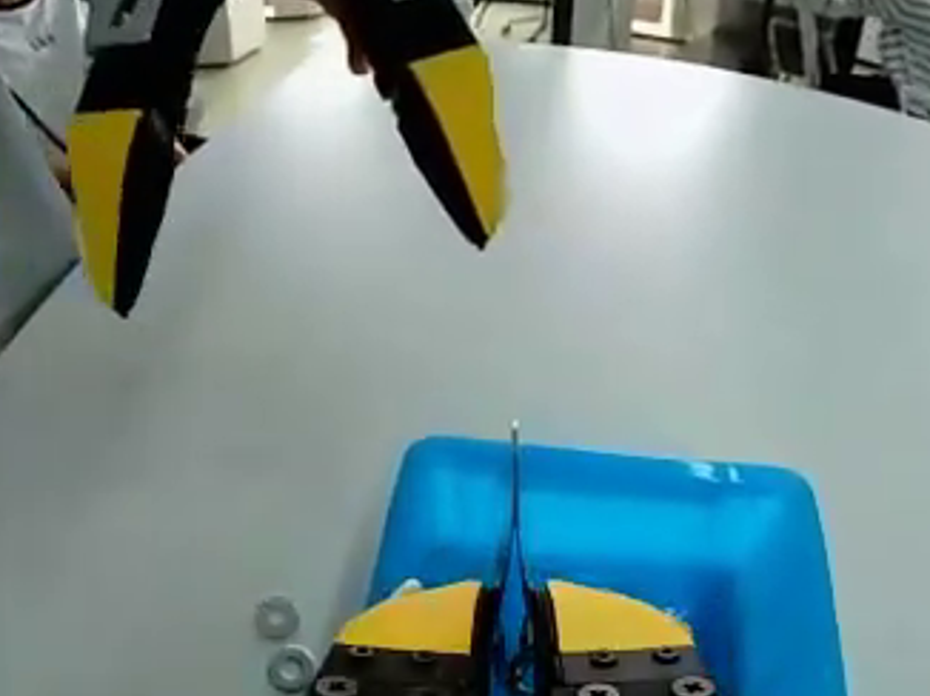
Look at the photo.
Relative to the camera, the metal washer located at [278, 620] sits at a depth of 169 millimeters.
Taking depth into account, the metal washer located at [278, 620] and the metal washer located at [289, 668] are 18 millimeters apart.
